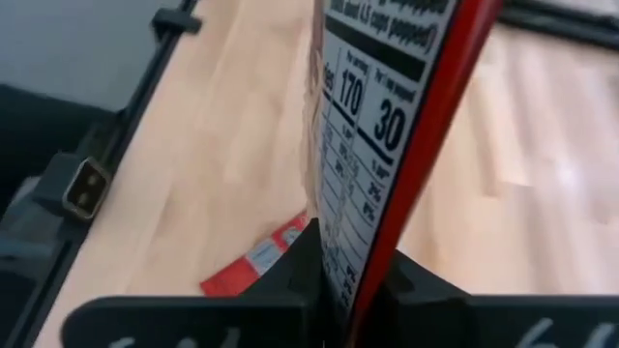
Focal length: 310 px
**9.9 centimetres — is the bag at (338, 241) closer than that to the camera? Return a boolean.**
True

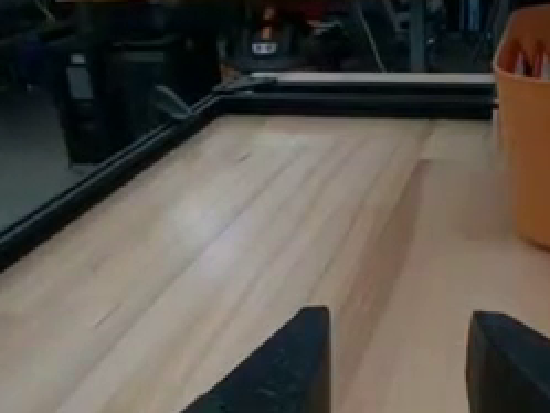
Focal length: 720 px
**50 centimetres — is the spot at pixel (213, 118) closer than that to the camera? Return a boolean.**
False

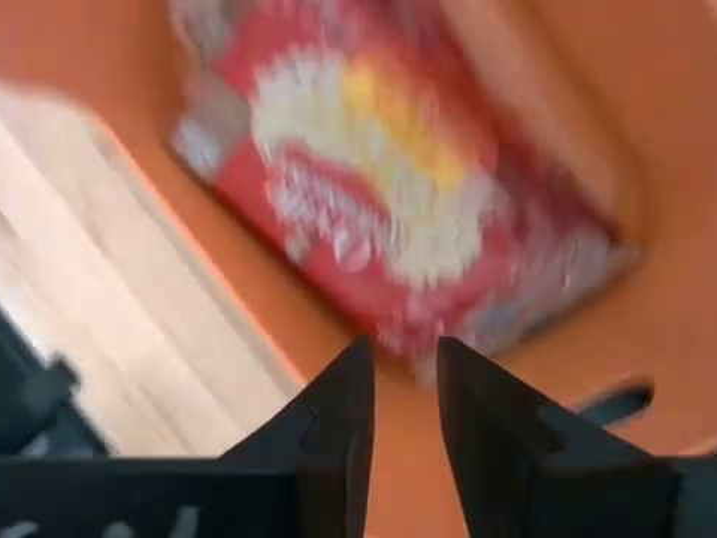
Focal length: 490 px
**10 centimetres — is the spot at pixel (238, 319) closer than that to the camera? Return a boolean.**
False

